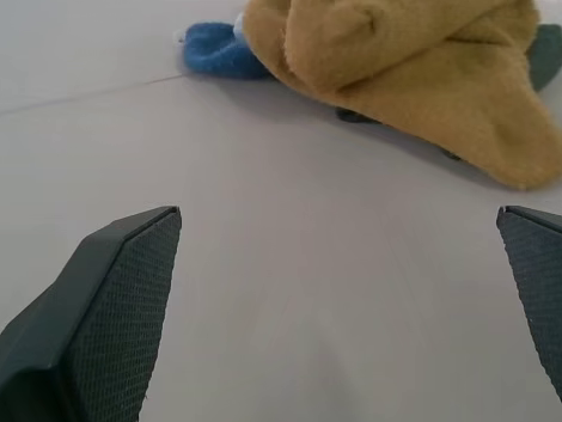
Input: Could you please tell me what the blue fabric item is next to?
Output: The blue fabric item is next to a mustard-brown piece of fabric.
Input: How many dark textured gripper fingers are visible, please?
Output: Two gripper fingers.
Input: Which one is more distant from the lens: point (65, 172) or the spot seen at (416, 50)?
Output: The spot seen at (416, 50).
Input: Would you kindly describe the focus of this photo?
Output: Somewhat soft and slightly blurry.
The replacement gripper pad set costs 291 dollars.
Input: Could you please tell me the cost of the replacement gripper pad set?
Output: The replacement gripper pad set costs 291 dollars.
